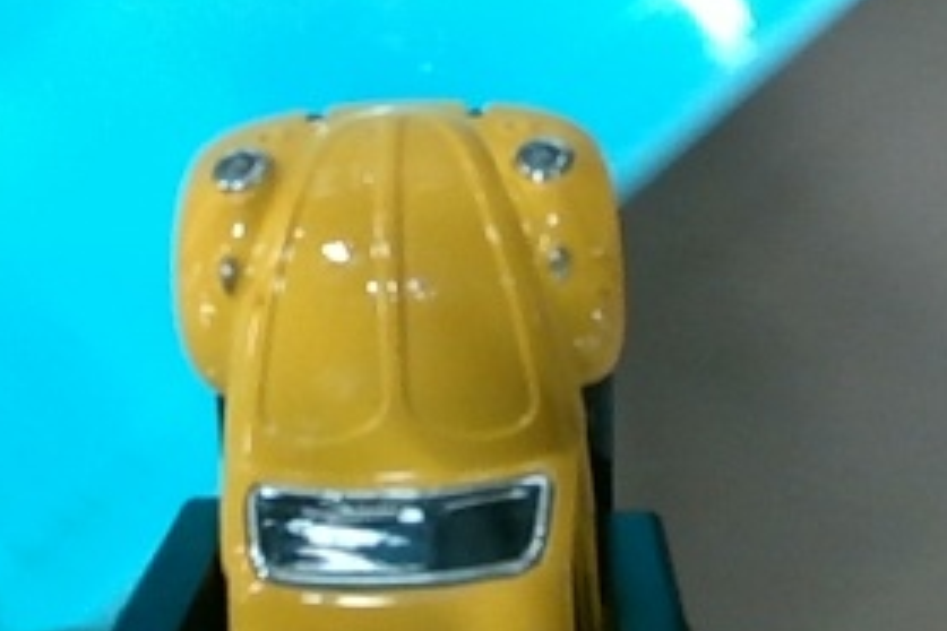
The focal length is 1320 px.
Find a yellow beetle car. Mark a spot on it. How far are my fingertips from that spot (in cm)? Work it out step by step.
Where the fingertips would meet: pixel (420, 626), depth ≈ 16.4 cm
Yellow beetle car: pixel (398, 269), depth ≈ 13.6 cm
Ahead = object depth − fingertip depth = 13.6 − 16.4 = -2.8 cm
Right of the fingertips ≈ 0.0 cm
Down from the fingertips ≈ -4.8 cm
Straight-line distance = √(ahead² + right² + down²) = √((-2.8)² + 0.0² + (-4.8)²) = 5.6 cm
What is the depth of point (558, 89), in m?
0.33
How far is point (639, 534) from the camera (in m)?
0.15
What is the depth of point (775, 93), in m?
0.33
